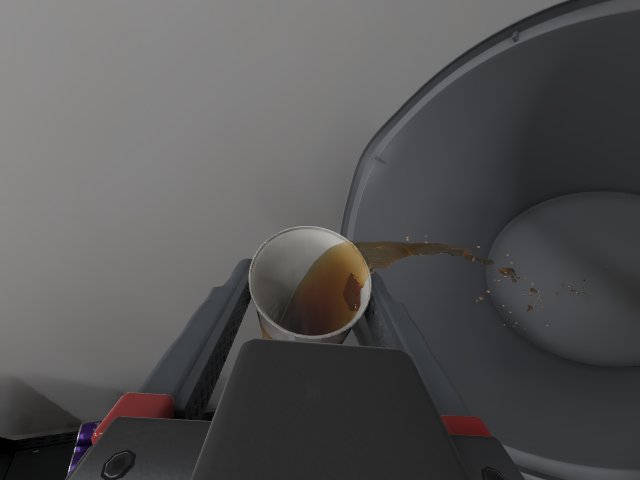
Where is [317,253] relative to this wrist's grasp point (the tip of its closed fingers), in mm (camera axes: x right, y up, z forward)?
(5, 14, 11)

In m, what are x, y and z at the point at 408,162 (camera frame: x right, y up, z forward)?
(0.096, 0.084, 0.291)

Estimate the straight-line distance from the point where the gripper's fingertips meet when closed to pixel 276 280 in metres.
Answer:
0.03

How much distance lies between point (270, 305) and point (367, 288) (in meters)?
0.07

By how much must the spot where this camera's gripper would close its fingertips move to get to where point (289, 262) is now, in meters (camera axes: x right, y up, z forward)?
(-0.014, 0.008, 0.011)

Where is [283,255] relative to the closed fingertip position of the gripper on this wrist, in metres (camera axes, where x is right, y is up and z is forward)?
(-0.017, 0.013, 0.004)

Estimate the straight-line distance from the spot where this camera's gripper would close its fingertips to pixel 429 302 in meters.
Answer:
0.21

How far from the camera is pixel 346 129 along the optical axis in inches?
27.60

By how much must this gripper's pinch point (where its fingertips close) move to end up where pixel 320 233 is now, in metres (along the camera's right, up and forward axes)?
(0.007, 0.027, 0.003)

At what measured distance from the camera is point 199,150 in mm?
603

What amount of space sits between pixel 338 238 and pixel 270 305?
6.5 cm

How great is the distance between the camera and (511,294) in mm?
370

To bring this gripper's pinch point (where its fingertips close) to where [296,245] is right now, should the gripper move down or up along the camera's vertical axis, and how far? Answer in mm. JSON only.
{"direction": "up", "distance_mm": 19}

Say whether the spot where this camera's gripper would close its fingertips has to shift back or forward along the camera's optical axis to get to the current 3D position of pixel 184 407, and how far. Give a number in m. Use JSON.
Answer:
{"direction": "back", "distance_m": 0.099}

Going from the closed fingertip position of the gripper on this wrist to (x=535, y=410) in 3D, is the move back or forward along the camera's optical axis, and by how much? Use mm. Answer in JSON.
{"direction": "forward", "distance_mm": 22}

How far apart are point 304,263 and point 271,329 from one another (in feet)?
0.21

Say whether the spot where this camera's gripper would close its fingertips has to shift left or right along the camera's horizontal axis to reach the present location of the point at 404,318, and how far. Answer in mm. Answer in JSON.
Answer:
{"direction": "right", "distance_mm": 44}

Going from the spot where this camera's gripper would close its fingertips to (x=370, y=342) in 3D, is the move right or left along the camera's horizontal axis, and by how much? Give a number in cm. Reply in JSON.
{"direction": "right", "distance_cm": 5.2}

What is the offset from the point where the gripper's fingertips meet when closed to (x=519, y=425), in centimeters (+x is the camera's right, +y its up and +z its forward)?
(13.3, -9.4, 0.2)

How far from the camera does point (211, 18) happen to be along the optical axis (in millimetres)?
483
